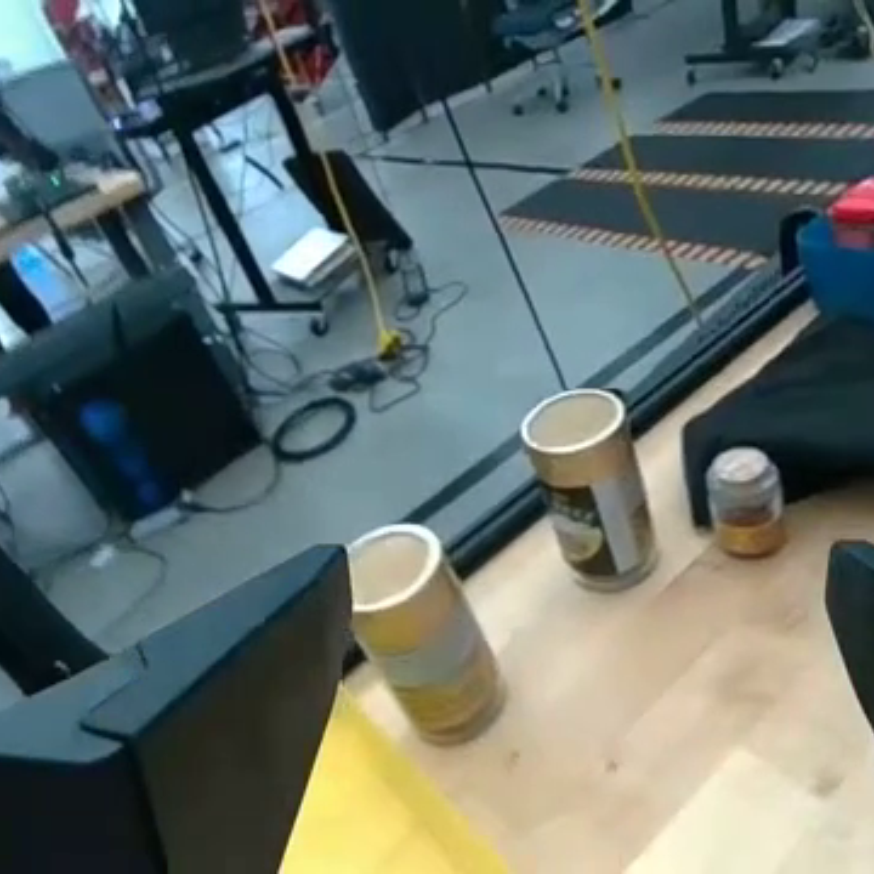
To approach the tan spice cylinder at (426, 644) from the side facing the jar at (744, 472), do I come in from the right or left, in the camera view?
right
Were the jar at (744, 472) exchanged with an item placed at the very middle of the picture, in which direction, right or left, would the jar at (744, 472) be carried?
left
